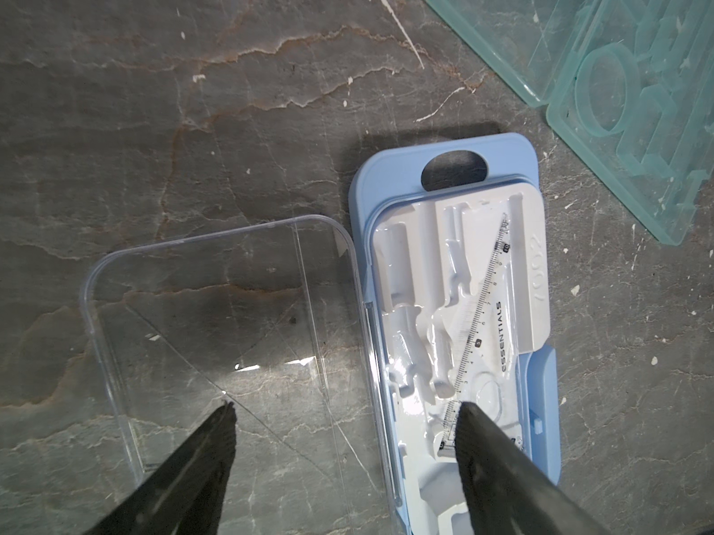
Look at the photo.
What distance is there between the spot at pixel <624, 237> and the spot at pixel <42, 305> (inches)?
Best guess: 12.6 in.

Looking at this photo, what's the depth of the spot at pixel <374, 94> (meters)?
It's about 0.137 m away.

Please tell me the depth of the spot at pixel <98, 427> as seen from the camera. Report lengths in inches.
It's about 4.6 in away.

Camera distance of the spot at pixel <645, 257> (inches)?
It's about 8.8 in away.

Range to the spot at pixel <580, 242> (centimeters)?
I'd estimate 19.8 cm.

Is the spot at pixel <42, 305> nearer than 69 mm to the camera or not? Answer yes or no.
no

